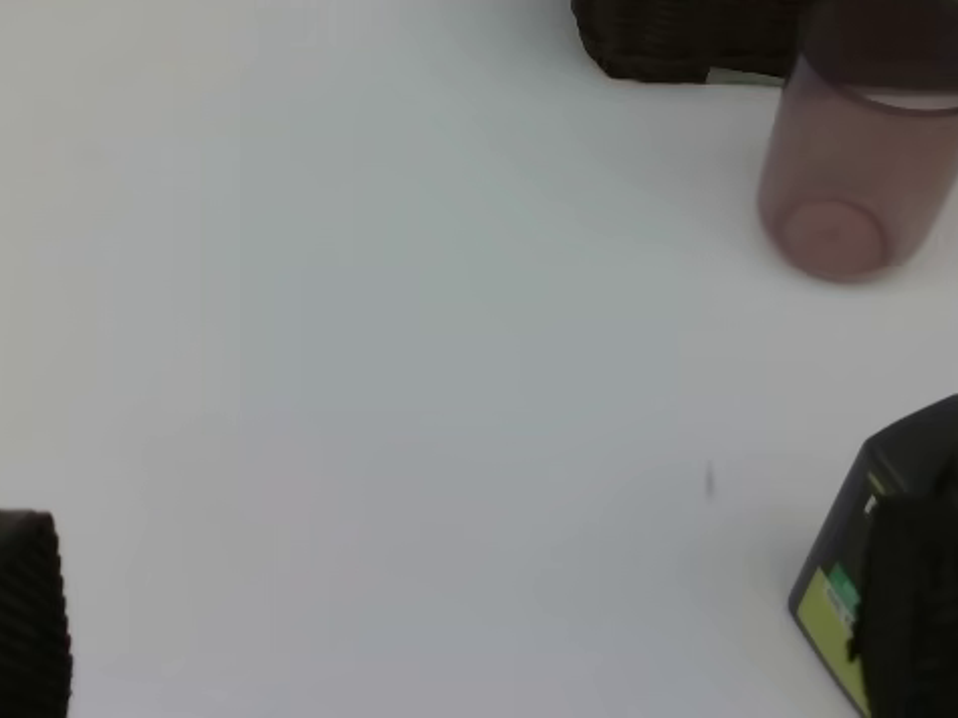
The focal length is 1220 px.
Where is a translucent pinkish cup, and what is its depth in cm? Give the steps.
Location: (900, 71)
Endpoints: (785, 85), (957, 174)
Span in the image = √((957 − 785)² + (174 − 85)²) = 194 px
Real span ≈ 6.3 cm
Distance from the camera = focal length × real span ÷ span in the image = 1220 × 6.3 ÷ 194 = 39.6 cm
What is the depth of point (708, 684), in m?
0.36
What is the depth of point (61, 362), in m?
0.44
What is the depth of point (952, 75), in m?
0.40
